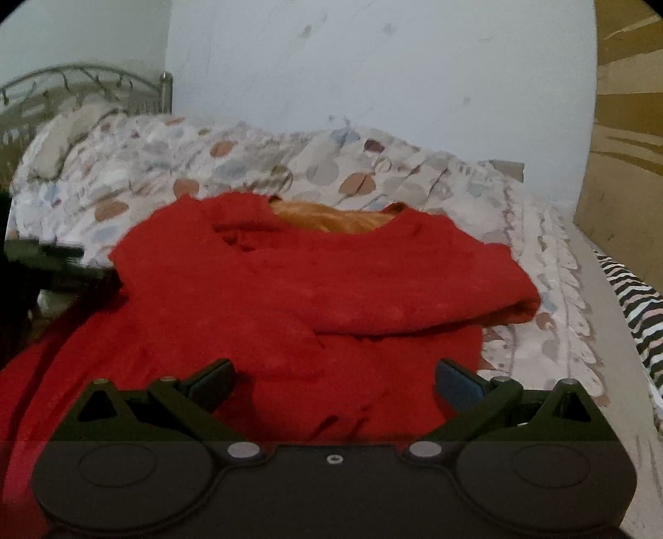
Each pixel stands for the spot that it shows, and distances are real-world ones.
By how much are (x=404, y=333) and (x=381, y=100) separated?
1320 mm

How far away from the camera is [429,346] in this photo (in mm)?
219

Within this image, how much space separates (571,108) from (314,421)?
154.6 centimetres

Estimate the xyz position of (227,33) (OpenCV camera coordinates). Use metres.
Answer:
(-0.598, -1.398, 1.218)

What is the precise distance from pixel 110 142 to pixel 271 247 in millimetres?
753

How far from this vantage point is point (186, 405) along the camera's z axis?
0.075 m

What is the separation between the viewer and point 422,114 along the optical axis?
1.181m

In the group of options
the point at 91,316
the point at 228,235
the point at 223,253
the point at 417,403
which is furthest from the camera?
the point at 228,235

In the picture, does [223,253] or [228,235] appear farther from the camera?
[228,235]

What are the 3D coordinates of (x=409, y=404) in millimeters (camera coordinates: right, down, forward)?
(43, 68, 166)

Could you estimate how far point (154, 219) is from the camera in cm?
34.9

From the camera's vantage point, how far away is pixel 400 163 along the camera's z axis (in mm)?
545

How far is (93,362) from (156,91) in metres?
1.988

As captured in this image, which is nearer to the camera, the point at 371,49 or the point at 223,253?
the point at 223,253

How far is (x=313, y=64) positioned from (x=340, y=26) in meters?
0.240

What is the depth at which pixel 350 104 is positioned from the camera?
1.265 metres

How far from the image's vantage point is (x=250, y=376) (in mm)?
168

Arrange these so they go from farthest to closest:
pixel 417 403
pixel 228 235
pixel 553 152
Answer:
1. pixel 553 152
2. pixel 228 235
3. pixel 417 403

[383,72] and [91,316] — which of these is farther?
[383,72]

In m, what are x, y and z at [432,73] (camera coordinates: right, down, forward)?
(0.424, -0.927, 1.073)

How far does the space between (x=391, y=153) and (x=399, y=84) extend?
0.872m

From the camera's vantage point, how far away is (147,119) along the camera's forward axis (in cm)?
72.7

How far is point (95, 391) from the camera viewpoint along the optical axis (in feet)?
0.225
